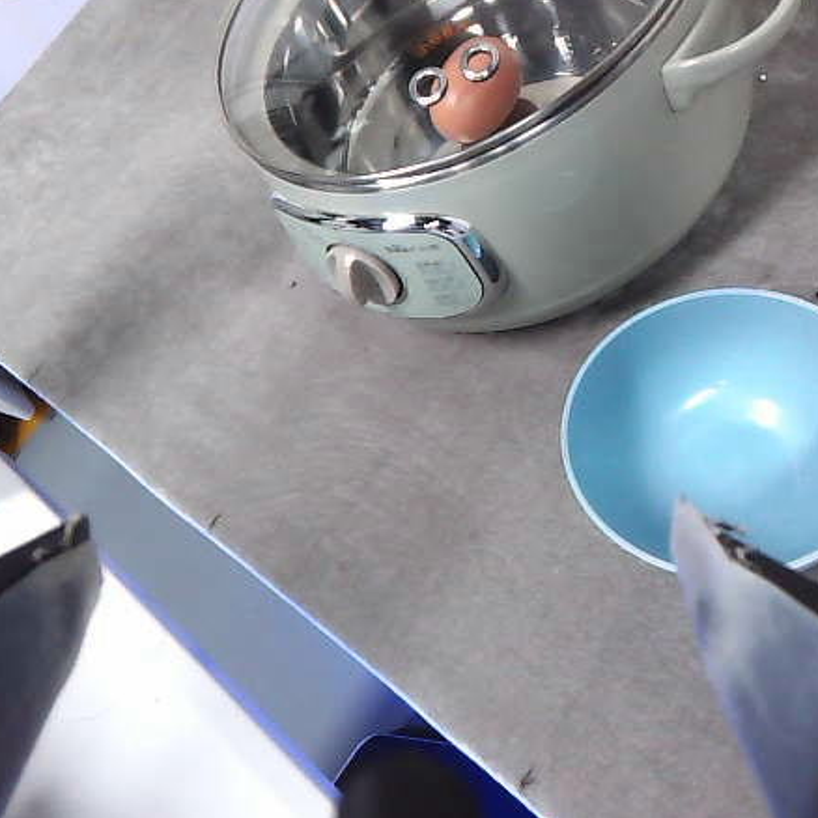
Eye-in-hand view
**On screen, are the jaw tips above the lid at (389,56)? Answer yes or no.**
No.

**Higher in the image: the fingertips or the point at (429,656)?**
In the image, the fingertips appear higher than the point at (429,656).

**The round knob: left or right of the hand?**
To reach the round knob, the hand has to go left.

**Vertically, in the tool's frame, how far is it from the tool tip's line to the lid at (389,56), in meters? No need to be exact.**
In the gripper's frame, the lid sits relative to its pointing line, up or down, at 0.07 m up.

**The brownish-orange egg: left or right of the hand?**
For alignment with the brownish-orange egg, the direction of travel is right.

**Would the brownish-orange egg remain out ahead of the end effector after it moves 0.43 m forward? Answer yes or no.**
No.

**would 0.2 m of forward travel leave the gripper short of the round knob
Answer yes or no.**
Yes.

